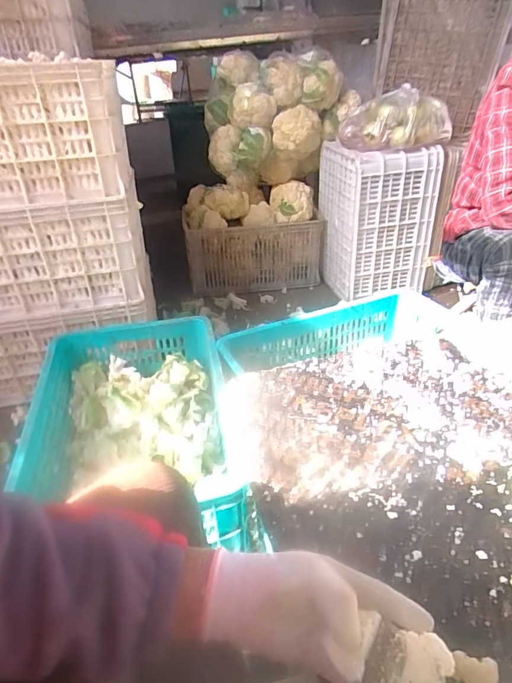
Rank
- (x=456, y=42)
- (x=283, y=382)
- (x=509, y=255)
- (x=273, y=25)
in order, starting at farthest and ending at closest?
1. (x=273, y=25)
2. (x=456, y=42)
3. (x=509, y=255)
4. (x=283, y=382)

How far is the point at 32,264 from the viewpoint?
1.04 meters

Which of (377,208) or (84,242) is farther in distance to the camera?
(377,208)

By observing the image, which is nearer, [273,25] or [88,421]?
[88,421]

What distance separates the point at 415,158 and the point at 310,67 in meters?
0.49

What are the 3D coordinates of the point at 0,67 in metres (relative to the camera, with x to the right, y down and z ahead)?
(-0.482, -0.516, 0.843)

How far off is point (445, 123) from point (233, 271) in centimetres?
87.9

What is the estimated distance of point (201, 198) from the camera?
5.625ft

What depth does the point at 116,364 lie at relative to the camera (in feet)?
3.46

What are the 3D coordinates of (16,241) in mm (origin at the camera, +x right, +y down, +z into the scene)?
(-537, -224, 1000)

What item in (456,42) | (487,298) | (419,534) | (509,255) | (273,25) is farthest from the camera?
(273,25)

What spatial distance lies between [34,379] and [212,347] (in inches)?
22.50

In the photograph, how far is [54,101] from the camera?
0.88m

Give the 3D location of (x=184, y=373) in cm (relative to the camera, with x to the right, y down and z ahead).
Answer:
(-17.1, 7.6, 107.2)

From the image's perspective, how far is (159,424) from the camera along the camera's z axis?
100.2 centimetres

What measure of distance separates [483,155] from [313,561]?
42.96 inches

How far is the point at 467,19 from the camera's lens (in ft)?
4.39

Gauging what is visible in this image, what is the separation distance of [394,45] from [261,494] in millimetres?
1521

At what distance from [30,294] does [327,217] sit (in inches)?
41.66

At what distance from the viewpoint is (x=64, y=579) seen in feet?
0.95

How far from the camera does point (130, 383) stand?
1037 millimetres

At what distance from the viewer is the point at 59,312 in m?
1.11
